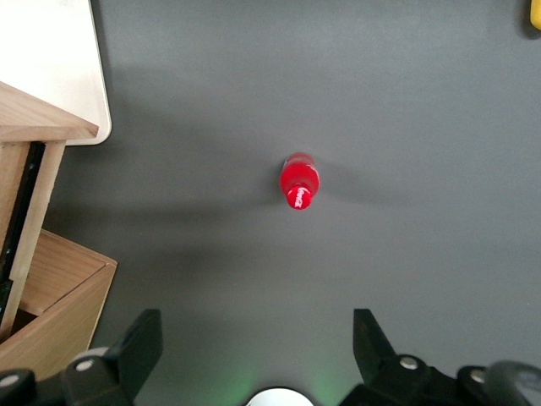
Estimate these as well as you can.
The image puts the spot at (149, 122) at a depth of 52.6 centimeters.
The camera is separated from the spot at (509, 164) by 51.2 centimeters.
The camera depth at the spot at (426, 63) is 47.9 centimeters.
